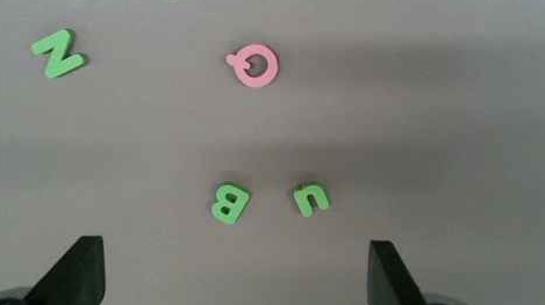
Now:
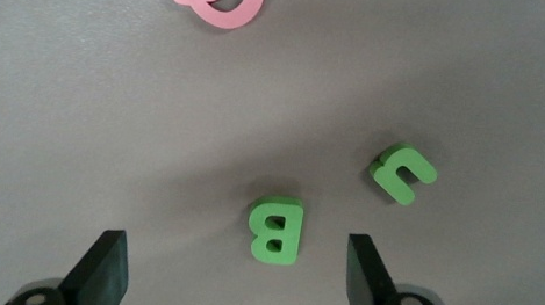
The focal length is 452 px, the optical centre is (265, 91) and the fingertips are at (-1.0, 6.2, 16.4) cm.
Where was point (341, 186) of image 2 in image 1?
[274, 192]
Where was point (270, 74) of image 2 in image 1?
[261, 118]
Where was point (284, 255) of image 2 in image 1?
[228, 218]
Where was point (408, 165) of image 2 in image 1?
[315, 195]
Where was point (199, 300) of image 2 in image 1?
[170, 225]
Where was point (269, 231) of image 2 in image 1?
[226, 201]
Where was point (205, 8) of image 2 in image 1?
[241, 71]
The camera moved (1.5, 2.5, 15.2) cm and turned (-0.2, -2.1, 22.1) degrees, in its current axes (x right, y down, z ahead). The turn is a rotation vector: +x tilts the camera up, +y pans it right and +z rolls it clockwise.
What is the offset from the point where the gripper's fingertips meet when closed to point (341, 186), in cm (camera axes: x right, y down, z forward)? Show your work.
In image 1: (274, 192)
Lens distortion: small, but the parallax is too slight for a reliable depth
Estimated depth ~ 21.6 cm
Right of the camera = (x - centre x) * depth / focal length = (341 - 265) * 21.6 / 452 = 3.6 cm
Down from the camera = (y - centre y) * depth / focal length = (186 - 91) * 21.6 / 452 = 4.5 cm
From the fingertips = (right, down, depth) - fingertips = (3.6, 4.5, 21.6) - (-1.0, 6.2, 16.4) = (4.6, -1.7, 5.2) cm
Between the fingers? no
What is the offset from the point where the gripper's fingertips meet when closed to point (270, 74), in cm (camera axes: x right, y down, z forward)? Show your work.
In image 1: (261, 118)
Lens distortion: small
Without the rotation = (261, 118) rotated by (0.2, 2.1, -22.1) degrees = (287, 113)
Shift in y = 113 - 74 = 39 px
Pixels from centre = 113 - 91 = 22 px
Depth = (focal length * move down - pixels from centre * move ahead) / shift = (452 * 2.5 - 22 * 15.2) / 39 = (1130 - 334.4) / 39 = 795.6 / 39 = 20.4 cm
Right of the camera = (x - centre x) * depth / focal length = (270 - 265) * 20.4 / 452 = 0.2 cm
Down from the camera = (y - centre y) * depth / focal length = (74 - 91) * 20.4 / 452 = -0.8 cm
From the fingertips = (right, down, depth) - fingertips = (0.2, -0.8, 20.4) - (-1.0, 6.2, 16.4) = (1.2, -7.0, 4.0) cm
Between the fingers? no
